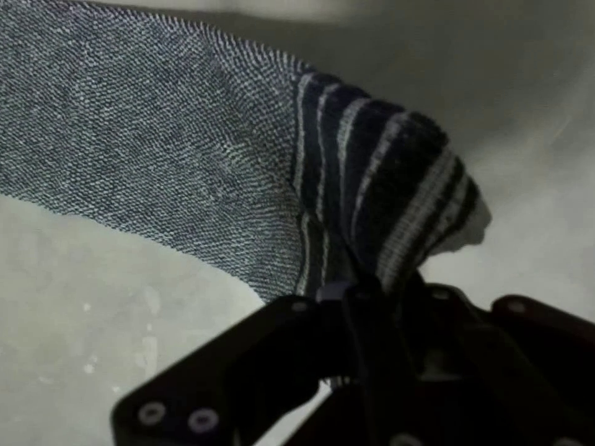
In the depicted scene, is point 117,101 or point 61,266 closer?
point 117,101

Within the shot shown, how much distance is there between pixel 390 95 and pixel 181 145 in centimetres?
14.8

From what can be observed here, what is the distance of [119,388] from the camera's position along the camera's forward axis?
14.86 inches

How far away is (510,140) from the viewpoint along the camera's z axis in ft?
1.035

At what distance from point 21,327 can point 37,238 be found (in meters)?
0.080

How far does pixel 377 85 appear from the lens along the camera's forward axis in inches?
12.59

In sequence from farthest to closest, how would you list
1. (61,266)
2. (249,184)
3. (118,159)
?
(61,266) → (118,159) → (249,184)

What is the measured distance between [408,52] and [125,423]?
300 mm

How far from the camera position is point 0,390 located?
393 mm

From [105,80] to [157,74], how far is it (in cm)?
3.6

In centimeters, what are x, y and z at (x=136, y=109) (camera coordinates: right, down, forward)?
(-10.8, -7.6, 30.4)

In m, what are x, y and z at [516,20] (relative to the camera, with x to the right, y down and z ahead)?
(0.146, -0.136, 0.305)

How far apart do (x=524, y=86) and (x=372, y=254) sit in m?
0.235

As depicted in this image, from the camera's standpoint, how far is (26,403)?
1.284ft

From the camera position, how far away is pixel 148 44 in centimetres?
30.2

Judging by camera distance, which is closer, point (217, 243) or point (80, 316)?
point (217, 243)

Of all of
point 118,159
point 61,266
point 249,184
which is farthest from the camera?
point 61,266

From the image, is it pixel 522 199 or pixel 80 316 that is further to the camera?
pixel 80 316

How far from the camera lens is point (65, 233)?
364 mm

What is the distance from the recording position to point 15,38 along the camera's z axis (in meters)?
0.307

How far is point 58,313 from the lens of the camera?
37.4 cm

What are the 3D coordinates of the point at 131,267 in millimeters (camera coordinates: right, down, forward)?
(-133, 35, 361)

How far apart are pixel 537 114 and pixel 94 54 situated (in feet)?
0.992
